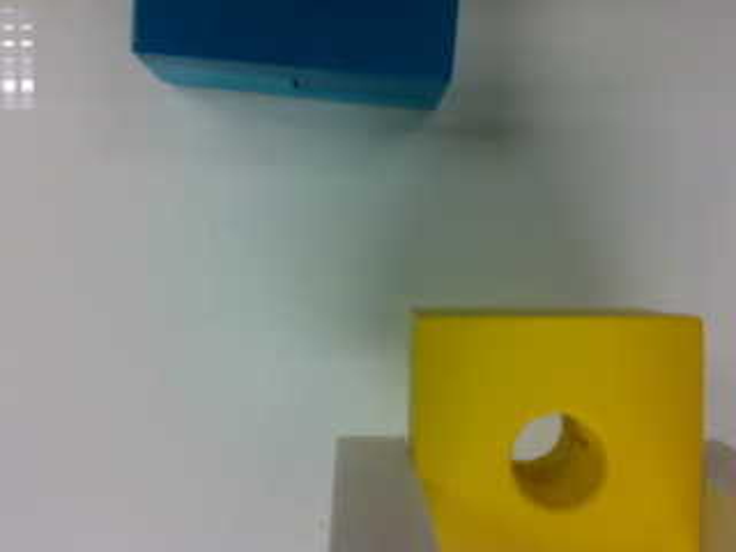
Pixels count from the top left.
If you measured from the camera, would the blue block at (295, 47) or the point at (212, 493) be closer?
the blue block at (295, 47)
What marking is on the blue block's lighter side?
a small dark notch
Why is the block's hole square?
The hole in the block is round, not square.
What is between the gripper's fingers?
a yellow block
